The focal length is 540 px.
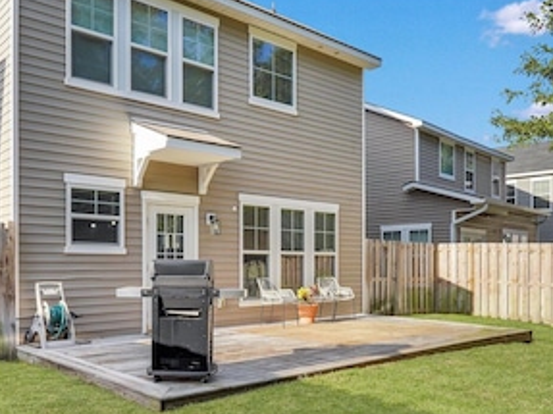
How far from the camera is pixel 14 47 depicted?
268 inches

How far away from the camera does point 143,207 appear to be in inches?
310

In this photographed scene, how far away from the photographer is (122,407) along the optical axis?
427cm

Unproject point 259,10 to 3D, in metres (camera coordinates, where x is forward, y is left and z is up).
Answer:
(9.46, 0.34, 3.26)

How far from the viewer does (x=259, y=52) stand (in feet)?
32.3

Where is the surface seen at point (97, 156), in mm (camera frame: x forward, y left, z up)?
(7444, 2529, 685)

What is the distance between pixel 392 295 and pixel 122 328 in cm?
654

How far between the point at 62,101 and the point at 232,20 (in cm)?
346

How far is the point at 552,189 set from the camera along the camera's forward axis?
23.8 m

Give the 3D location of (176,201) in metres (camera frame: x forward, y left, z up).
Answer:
(8.24, 1.57, 0.07)

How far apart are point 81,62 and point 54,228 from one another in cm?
237

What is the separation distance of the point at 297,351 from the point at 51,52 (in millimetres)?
5067

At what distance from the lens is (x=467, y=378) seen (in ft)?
18.8

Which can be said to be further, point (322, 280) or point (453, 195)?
point (453, 195)

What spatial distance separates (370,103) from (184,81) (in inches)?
455

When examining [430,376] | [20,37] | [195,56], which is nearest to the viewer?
[430,376]

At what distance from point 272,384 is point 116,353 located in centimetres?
209

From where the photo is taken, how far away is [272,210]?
9.66m

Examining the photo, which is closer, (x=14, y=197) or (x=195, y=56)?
(x=14, y=197)

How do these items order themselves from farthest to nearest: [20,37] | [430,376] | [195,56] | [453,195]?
[453,195] → [195,56] → [20,37] → [430,376]

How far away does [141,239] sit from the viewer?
7794 millimetres

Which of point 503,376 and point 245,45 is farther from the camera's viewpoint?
point 245,45

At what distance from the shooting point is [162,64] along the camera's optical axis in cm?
840
